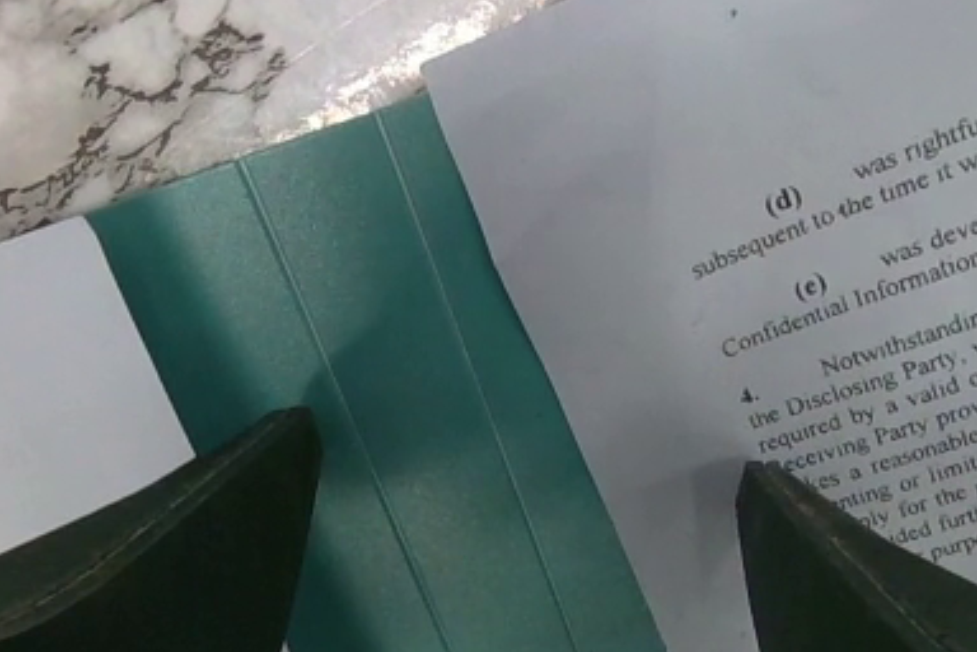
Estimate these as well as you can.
How far to the side of the end effector does the teal folder lie in centimeters? Leave out the unit. Positive means right.
=> -0.6
Work out how far the teal folder is from the camera's viewpoint. Give it in centimeters. Leave out the unit.
=> 16.6
